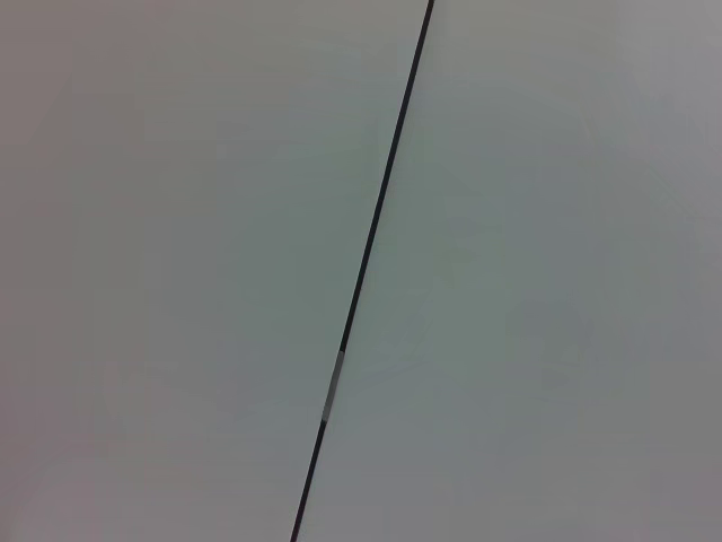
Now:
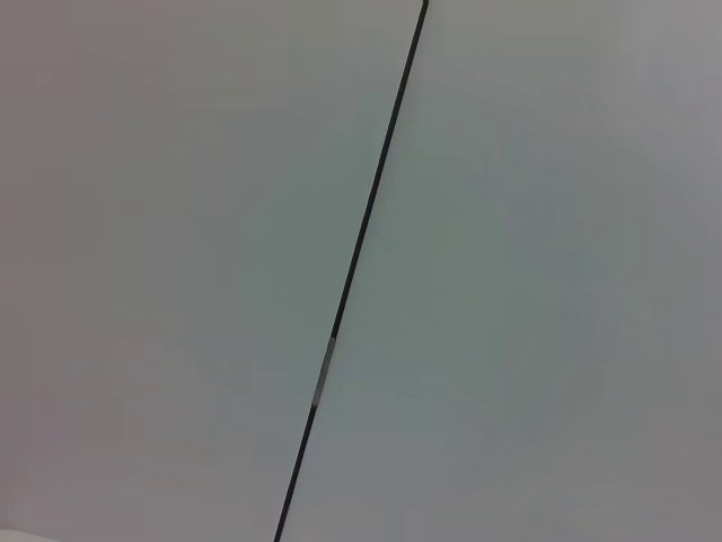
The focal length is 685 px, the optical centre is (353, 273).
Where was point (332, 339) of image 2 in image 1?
[340, 352]
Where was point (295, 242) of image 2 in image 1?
[301, 250]
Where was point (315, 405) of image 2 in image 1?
[325, 421]
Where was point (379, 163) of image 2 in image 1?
[386, 167]
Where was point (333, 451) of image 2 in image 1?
[344, 465]
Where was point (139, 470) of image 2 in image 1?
[144, 489]
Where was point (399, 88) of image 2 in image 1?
[406, 89]
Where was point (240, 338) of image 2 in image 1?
[247, 350]
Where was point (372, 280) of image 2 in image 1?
[382, 288]
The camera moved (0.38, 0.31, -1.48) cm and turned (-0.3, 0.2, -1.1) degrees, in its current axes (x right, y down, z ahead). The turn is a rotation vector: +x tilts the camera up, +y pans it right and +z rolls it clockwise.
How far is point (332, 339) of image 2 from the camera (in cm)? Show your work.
Same point in image 1: (340, 352)
Lens distortion: small
With the camera's turn undone = (340, 352) rotated by (0.3, -0.2, 1.1) degrees = (336, 348)
Shift in y = 348 − 339 = 9 px, too small to triangulate
Depth by eye ≈ 46.4 cm
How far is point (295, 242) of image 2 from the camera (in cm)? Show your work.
Same point in image 1: (301, 250)
Lens distortion: small
With the camera's turn undone = (301, 250) rotated by (0.3, -0.2, 1.1) degrees = (299, 245)
Shift in x = 299 − 295 = 4 px, too small to triangulate
Depth by eye ≈ 46.0 cm
